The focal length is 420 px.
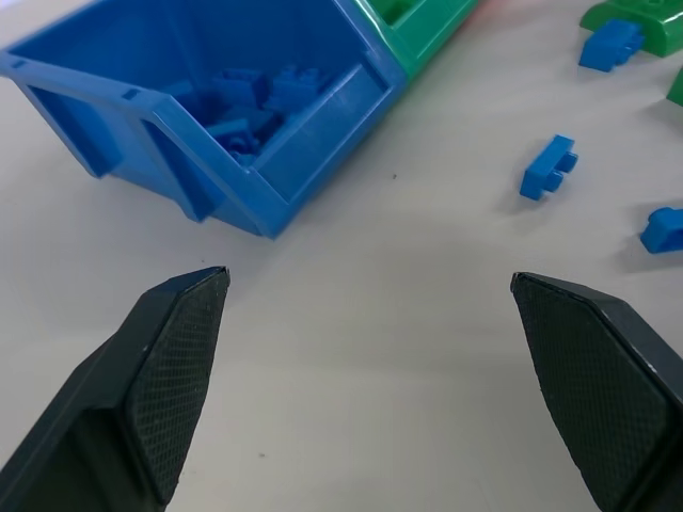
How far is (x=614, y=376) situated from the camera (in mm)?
66

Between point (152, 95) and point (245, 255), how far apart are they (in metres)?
0.083

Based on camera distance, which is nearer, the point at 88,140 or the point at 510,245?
the point at 510,245

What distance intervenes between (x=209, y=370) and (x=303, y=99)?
192 millimetres

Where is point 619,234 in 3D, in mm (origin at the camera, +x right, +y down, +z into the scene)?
(121, -10, 180)

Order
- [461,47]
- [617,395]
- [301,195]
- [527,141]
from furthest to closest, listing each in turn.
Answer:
[461,47] > [527,141] > [301,195] > [617,395]

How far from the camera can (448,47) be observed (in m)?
0.299

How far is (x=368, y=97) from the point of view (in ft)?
0.701

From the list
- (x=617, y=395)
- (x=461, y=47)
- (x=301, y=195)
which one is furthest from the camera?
(x=461, y=47)

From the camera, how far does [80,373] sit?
0.199 ft

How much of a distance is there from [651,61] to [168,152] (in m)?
0.285

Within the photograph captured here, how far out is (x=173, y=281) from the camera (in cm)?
8.5

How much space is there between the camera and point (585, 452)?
72mm

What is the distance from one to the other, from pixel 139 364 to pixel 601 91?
11.16 inches

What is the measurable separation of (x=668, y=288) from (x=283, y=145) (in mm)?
165

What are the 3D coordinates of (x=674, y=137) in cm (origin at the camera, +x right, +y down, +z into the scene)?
(16.9, -6.1, 21.0)

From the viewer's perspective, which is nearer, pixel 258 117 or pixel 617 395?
pixel 617 395

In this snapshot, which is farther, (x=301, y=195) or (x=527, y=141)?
(x=527, y=141)

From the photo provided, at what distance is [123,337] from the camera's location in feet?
0.215

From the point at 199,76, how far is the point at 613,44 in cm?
25.7

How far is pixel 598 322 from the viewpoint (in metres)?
0.070

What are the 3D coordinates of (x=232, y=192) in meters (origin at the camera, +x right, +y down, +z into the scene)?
(-0.044, -0.026, 0.171)

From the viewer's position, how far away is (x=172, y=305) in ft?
0.236
